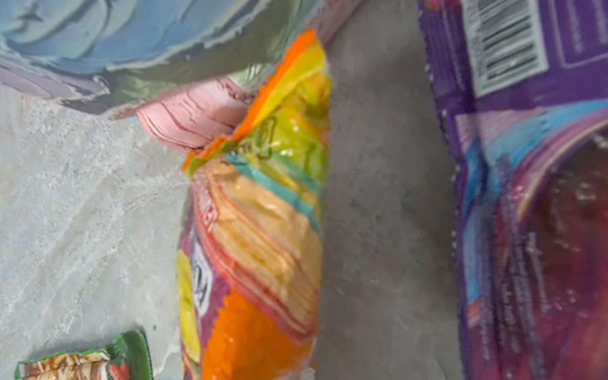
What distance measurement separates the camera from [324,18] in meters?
0.148

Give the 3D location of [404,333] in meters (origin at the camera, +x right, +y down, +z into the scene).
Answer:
(0.033, 0.047, 0.160)

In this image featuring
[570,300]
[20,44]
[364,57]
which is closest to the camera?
[20,44]

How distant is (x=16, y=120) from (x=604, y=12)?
13.12 inches

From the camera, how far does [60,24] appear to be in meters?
0.089

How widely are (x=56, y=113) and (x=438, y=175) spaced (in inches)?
9.52

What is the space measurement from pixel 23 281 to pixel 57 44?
249mm

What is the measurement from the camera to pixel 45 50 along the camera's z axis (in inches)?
3.75

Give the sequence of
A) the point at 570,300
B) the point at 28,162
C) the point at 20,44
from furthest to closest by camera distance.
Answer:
1. the point at 28,162
2. the point at 570,300
3. the point at 20,44

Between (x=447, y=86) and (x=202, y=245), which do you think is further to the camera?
(x=447, y=86)

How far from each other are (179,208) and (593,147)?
162mm

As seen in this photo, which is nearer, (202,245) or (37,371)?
(202,245)

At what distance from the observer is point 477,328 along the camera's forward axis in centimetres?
13.4

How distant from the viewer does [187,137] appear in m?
0.166

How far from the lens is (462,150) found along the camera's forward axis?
0.133m

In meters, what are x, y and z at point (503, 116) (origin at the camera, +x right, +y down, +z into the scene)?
(0.049, -0.017, 0.127)

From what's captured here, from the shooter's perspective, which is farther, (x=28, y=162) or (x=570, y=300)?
(x=28, y=162)

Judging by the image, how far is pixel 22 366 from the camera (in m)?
0.256

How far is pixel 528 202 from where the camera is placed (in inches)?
4.89

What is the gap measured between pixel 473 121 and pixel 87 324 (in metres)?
0.224

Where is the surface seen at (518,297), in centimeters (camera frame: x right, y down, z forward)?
(5.4, 2.7, 12.7)

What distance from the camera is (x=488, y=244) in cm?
13.1

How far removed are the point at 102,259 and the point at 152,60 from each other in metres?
0.163
